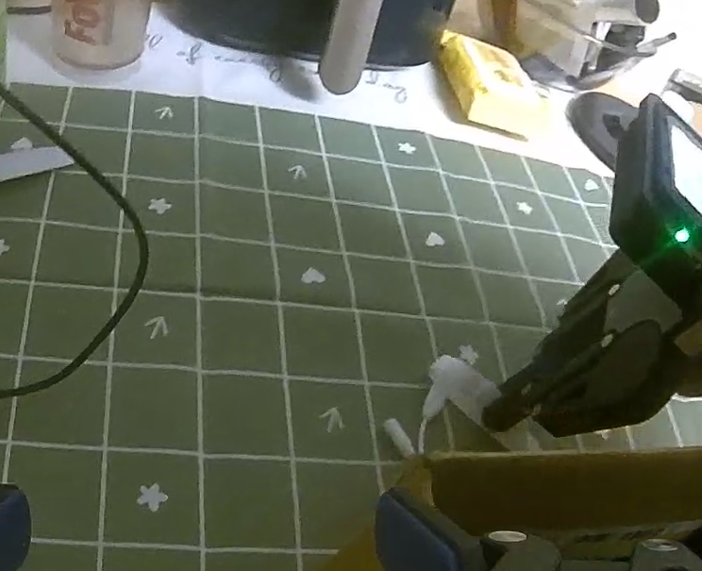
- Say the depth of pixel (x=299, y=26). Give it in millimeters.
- Looking through the camera, pixel (x=299, y=26) is about 559 mm away.
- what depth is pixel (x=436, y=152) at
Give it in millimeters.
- The distance between the camera and pixel (x=436, y=152) comes out to 575 mm.
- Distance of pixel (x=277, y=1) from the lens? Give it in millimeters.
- From the viewpoint of this photo, pixel (x=277, y=1) is 538 mm away.
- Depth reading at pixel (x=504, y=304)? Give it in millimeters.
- Pixel (x=504, y=304) has a depth from the camera of 485 mm.
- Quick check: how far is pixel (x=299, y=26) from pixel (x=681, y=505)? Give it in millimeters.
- The real-world distance between pixel (x=299, y=26) and pixel (x=681, y=505) is approximately 463 mm.
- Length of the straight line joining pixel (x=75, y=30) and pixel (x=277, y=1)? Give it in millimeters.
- The Euclidean distance from pixel (x=75, y=30) to pixel (x=277, y=1) measures 166 mm.
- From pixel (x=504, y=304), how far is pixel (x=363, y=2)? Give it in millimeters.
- A string stretched from pixel (x=504, y=304) to pixel (x=363, y=2) would measure 238 mm.
